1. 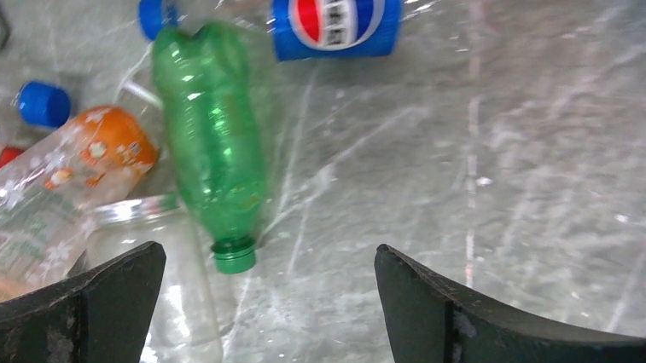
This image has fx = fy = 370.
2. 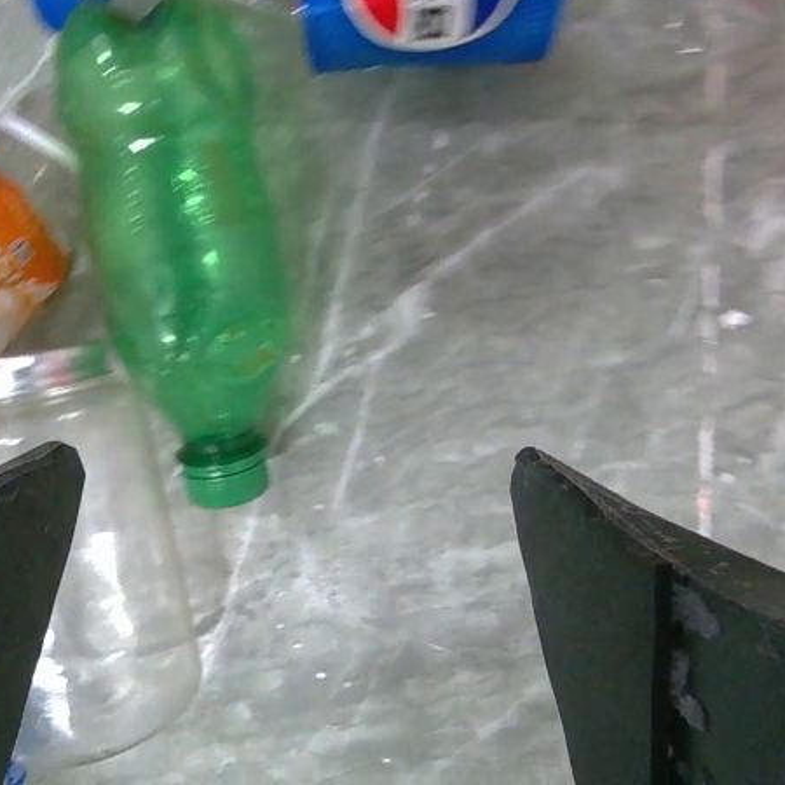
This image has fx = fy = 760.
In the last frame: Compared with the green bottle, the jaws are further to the right in the image.
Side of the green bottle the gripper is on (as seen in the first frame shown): right
